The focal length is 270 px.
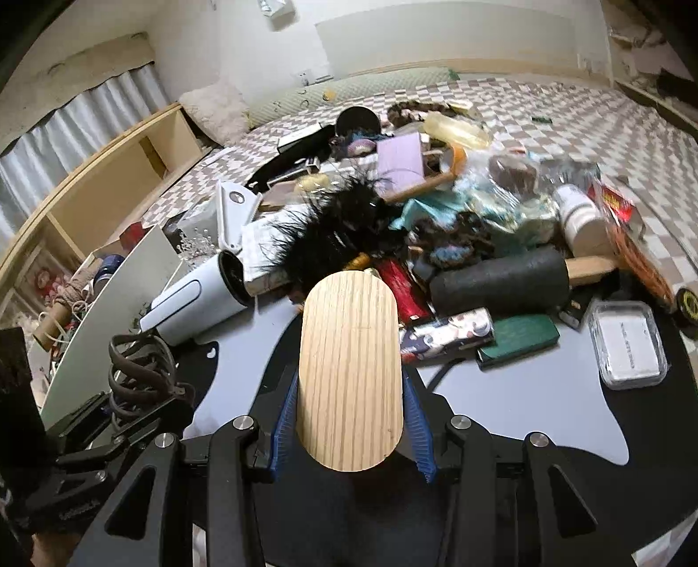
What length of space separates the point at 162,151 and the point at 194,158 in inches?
8.34

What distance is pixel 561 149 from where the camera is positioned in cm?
33.3

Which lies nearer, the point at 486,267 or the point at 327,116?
the point at 486,267

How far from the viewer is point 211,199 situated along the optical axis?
0.419 metres

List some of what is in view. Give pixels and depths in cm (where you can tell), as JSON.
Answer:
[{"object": "green case", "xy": [519, 340], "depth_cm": 16.1}, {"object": "black feather tuft", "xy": [335, 227], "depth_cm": 24.7}, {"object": "black roller", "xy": [499, 280], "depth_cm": 17.1}, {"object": "clear plastic box", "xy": [629, 351]}]

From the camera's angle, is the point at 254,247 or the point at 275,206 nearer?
the point at 254,247

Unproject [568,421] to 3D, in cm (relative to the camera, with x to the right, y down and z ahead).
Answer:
(14.2, 8.6, 11.6)

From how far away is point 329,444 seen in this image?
0.092m

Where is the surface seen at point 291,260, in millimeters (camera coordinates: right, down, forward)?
(-53, -21, 247)

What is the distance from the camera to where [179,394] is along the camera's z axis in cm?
12.4

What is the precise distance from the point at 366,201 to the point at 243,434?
0.750ft

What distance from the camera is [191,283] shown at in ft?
0.815

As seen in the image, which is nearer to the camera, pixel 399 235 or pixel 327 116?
pixel 399 235

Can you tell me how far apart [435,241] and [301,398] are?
0.513 ft

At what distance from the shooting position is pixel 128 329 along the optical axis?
0.789 ft

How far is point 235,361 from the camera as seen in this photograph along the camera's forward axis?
0.780ft

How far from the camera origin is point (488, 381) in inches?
6.24

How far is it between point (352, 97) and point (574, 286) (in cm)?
106.7
